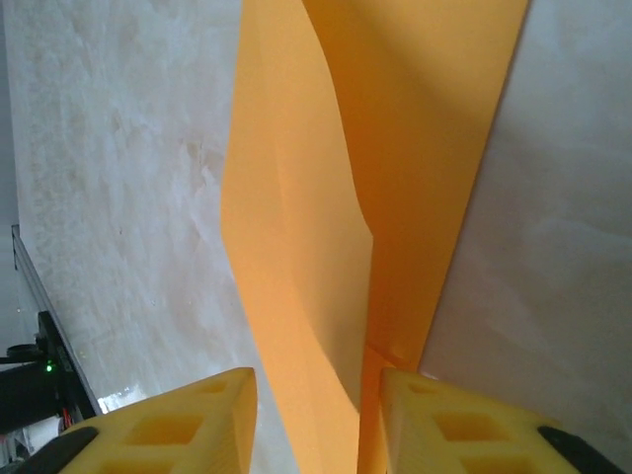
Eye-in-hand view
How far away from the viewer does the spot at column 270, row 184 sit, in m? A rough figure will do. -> 0.13
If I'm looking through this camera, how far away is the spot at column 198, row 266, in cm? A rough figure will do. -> 18
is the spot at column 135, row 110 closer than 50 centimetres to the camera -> Yes.
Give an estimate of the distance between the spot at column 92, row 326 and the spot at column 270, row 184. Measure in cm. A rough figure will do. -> 28
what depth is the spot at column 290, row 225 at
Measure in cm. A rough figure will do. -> 12
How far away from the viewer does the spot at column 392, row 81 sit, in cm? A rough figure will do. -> 10
